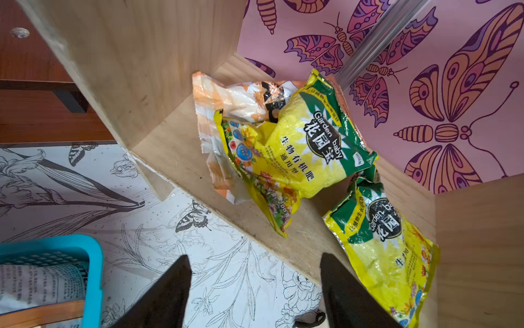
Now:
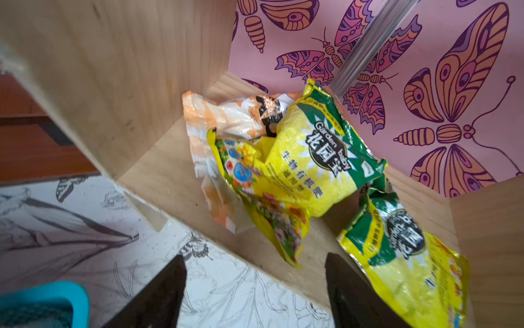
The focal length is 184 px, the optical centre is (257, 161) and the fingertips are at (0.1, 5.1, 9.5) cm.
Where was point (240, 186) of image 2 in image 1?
[241, 164]
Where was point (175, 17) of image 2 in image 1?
[190, 1]
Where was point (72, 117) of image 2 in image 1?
[98, 91]
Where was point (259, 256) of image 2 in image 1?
[253, 227]
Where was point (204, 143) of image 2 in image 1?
[210, 123]
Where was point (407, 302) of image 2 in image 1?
[377, 276]
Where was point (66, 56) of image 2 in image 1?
[96, 37]
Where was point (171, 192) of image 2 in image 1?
[179, 164]
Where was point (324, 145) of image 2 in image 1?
[320, 134]
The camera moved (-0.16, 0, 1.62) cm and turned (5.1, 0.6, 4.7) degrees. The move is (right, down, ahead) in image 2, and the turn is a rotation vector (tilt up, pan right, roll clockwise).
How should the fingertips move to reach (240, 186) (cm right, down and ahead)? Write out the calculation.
Same point in image 1: (241, 164)
Lens distortion: small
Corrected for the turn = (241, 164) rotated by (-5.1, -0.6, -4.7) degrees = (240, 182)
Shift in y = 182 − 186 = -4 px, too small to triangulate
Estimated depth ≈ 12.5 cm
Right of the camera = (x − centre x) × depth ÷ focal length = (240 − 257) × 12.5 ÷ 184 = -1.2 cm
Down from the camera = (y − centre y) × depth ÷ focal length = (186 − 161) × 12.5 ÷ 184 = 1.7 cm
Offset = (right, down, depth) − fingertips = (-1.2, 1.7, 12.5) − (0.1, 5.1, 9.5) = (-1.3, -3.4, 3.0) cm
Between the fingers? no
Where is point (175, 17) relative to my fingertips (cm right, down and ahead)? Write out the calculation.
Same point in image 1: (190, 1)
Lens distortion: small
Corrected for the turn = (190, 1) rotated by (-5.1, -0.6, -4.7) degrees = (181, 33)
Shift in y = 33 − 17 = 16 px
Pixels from centre = 33 − 161 = -128 px
Depth = (focal length × move down − pixels from centre × move ahead) ÷ shift = (184 × 0 − (-128) × 1.62) ÷ 16 = (0 − (-207.36)) ÷ 16 = 207.36 ÷ 16 = 13.0 cm
Right of the camera ≈ -5.8 cm
Down from the camera ≈ -9.4 cm
Offset = (right, down, depth) − fingertips = (-5.8, -9.4, 13.0) − (0.1, 5.1, 9.5) = (-5.9, -14.5, 3.5) cm
Between the fingers? no
